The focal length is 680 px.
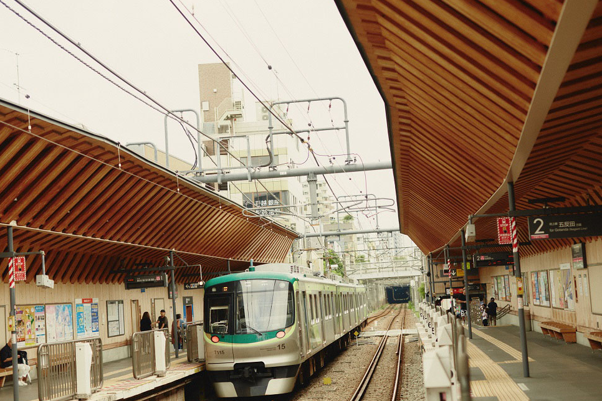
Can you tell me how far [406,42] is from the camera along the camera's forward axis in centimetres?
713

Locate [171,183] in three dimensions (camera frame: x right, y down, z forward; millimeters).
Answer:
(-3223, -427, 17023)

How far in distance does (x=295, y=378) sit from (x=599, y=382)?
663 centimetres

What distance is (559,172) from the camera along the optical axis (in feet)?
38.3

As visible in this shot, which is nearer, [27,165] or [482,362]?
[27,165]

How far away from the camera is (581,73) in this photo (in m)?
5.61

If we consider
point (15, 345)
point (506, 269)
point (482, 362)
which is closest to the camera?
point (15, 345)

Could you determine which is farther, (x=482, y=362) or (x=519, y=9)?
(x=482, y=362)

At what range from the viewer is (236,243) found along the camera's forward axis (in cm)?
2730

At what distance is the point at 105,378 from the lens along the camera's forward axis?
14654mm

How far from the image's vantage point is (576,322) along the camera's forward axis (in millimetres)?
18542

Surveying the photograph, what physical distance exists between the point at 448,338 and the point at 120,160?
7669mm

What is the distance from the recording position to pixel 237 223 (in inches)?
983

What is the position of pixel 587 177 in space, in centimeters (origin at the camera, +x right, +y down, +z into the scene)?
(493, -40, 1173)

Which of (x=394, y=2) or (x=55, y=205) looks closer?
(x=394, y=2)

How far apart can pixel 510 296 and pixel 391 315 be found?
3335 cm

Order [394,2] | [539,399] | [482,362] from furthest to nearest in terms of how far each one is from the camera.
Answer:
[482,362] → [539,399] → [394,2]

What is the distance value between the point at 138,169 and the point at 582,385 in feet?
32.3

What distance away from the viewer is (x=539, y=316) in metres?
24.1

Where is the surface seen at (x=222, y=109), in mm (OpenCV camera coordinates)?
(-7449, -8567, 64482)

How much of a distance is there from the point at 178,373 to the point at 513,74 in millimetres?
11009

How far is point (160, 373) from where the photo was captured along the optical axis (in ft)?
47.6

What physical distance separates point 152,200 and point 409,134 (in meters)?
7.76
